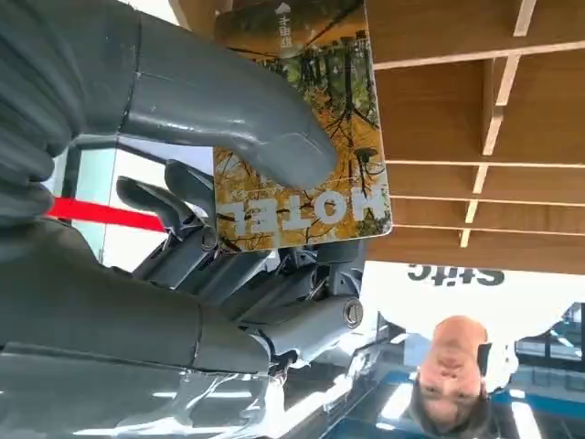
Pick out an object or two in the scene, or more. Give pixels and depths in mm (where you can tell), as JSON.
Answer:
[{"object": "wooden divider box", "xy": [560, 119], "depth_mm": 156}, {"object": "card", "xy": [347, 105]}]

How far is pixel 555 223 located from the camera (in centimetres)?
19.3

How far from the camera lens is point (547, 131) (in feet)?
0.514

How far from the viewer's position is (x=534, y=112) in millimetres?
160

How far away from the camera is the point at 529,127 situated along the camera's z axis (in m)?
0.159

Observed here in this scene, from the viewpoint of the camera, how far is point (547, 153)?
155 mm

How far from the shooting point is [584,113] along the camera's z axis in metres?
0.153
